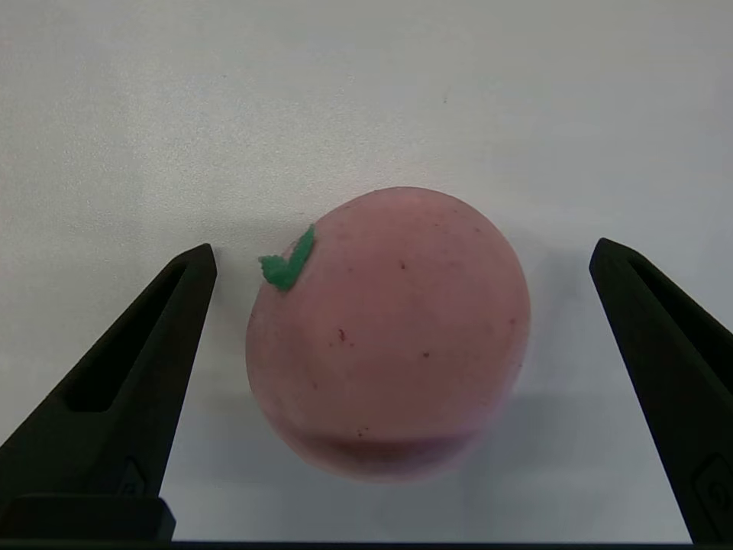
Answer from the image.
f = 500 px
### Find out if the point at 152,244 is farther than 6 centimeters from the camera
yes

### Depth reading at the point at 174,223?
roughly 13.7 centimeters

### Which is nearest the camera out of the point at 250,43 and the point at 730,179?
the point at 250,43

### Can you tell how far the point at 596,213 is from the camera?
roughly 15.1 centimeters

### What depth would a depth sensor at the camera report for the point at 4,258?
roughly 13.3 centimeters

